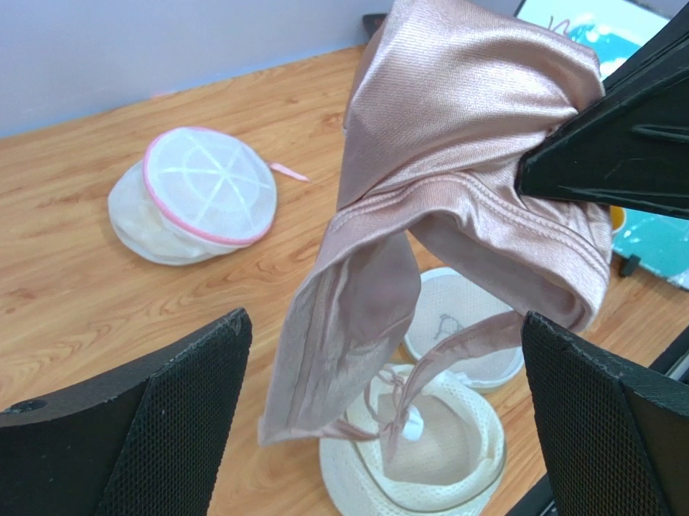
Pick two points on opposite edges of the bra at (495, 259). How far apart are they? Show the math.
Physical span ≈ 8.5 cm
Endpoints: (335, 213), (605, 291)
Span in the image = √((605 − 335)² + (291 − 213)²) = 281 px
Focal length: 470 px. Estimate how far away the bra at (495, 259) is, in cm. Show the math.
Depth = focal length × physical span / span in the image = 470 × 8.5 / 281 = 14.2 cm
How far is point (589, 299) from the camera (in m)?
0.138
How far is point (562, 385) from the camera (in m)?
0.114
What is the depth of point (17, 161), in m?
0.568
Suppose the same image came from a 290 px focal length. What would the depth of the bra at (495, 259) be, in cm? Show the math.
Depth = focal length × physical span / span in the image = 290 × 8.5 / 281 = 8.8 cm
